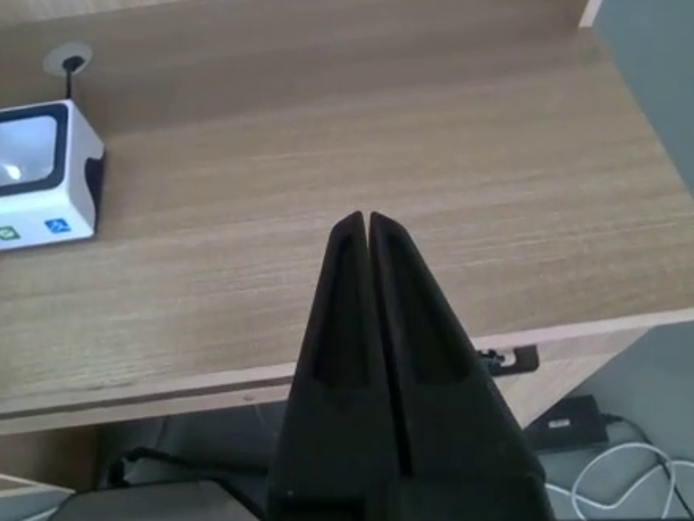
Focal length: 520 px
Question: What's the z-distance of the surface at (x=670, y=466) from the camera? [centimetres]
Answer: Approximately 104.7cm.

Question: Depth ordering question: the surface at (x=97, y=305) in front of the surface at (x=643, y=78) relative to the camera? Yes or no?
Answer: Yes.

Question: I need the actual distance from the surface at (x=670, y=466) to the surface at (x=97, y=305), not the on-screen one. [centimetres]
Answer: Approximately 111.2cm.

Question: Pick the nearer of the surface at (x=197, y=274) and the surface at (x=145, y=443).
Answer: The surface at (x=197, y=274).

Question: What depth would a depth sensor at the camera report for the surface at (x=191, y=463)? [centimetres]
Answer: Approximately 102.9cm.

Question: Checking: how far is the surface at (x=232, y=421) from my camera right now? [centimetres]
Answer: Approximately 106.8cm.

